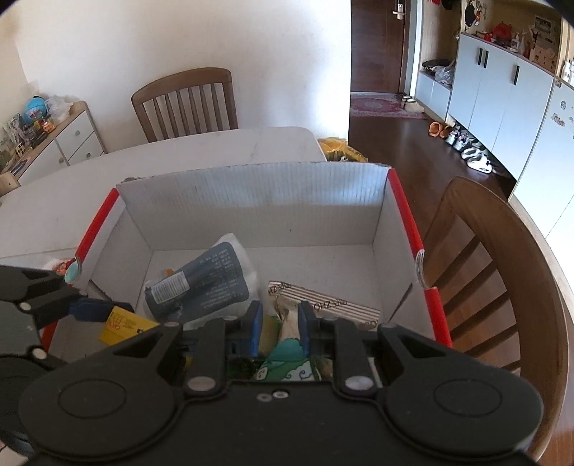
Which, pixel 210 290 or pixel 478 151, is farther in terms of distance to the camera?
pixel 478 151

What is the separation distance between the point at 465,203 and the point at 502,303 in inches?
6.50

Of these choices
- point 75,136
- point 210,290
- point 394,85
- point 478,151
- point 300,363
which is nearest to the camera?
point 300,363

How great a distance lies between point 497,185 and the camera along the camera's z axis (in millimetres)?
1455

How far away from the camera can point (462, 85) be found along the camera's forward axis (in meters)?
1.485

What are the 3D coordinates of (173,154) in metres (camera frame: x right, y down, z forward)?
(-0.210, -0.175, 0.466)

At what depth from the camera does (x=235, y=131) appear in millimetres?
498

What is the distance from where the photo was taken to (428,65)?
1.913m

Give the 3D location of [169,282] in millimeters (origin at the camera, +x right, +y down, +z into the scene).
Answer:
(-92, 31, 204)

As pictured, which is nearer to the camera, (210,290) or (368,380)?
(368,380)

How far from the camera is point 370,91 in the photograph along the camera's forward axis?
2.467 m

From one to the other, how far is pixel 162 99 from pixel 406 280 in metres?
1.186

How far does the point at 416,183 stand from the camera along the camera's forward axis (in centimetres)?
152.1

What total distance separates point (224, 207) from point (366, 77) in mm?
2873

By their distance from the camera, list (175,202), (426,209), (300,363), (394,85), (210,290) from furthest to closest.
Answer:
(394,85)
(426,209)
(175,202)
(210,290)
(300,363)

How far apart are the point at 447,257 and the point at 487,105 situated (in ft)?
4.220

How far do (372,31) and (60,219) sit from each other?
2.913m

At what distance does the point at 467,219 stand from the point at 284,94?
3.289 feet

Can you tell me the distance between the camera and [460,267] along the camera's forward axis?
397 mm

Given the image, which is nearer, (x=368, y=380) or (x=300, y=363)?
(x=368, y=380)

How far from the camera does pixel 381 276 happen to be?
0.248 metres

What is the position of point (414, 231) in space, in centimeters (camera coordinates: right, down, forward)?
(9.0, -0.9, 16.8)

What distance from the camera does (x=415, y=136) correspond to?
192.3 cm
